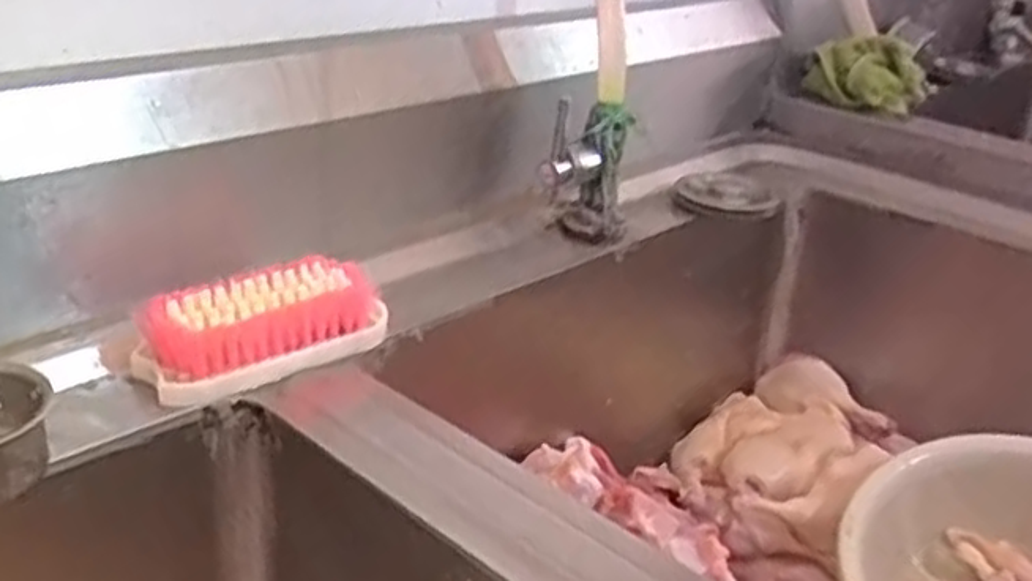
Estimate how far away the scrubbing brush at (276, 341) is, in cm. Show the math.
Edges: (130, 373), (386, 304)
True size parallel to the image plane ≈ 14.2 cm
Size in the image = √((386 - 130)² + (373 - 304)²) = 265 px
Focal length ≈ 1000 px
Depth = focal length · true size / size in the image = 1000 · 14.2 / 265 = 53.6 cm
